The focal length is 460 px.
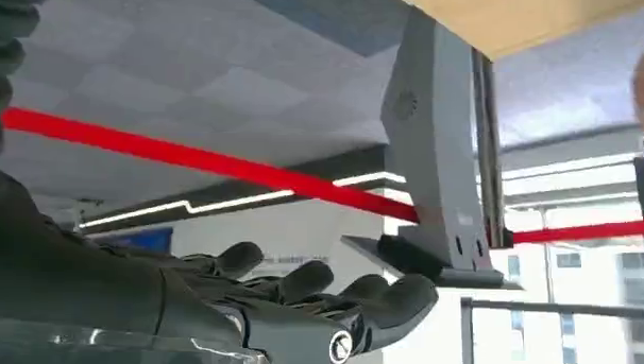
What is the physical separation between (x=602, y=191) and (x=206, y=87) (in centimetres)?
301.5

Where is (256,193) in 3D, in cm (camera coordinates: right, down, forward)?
(-61.7, 10.8, 433.0)

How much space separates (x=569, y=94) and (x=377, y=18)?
1286mm

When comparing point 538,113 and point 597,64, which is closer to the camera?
point 597,64

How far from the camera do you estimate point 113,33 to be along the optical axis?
6.571 ft

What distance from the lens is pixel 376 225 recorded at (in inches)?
130.35

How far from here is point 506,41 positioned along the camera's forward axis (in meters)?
0.553

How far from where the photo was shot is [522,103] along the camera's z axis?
2592mm

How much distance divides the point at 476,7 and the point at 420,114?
83.5 cm

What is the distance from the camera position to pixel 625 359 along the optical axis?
3.080 metres

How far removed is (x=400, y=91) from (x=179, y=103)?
1.719m

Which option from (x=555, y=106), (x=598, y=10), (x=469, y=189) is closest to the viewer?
(x=598, y=10)

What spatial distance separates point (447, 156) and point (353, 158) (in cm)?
227.4

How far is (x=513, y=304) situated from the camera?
362.2cm

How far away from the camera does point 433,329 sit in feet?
11.168

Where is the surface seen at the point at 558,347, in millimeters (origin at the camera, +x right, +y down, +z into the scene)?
(1705, 1196, 3366)

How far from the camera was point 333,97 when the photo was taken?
2.570 m

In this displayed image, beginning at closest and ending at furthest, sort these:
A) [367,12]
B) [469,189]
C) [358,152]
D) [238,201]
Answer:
[469,189] → [367,12] → [358,152] → [238,201]

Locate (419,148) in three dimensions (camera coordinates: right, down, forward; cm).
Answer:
(27.2, -9.6, 129.6)

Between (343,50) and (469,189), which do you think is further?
(343,50)

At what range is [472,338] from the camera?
3758 mm

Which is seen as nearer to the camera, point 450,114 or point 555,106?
point 450,114

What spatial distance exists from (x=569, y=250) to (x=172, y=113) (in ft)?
9.813
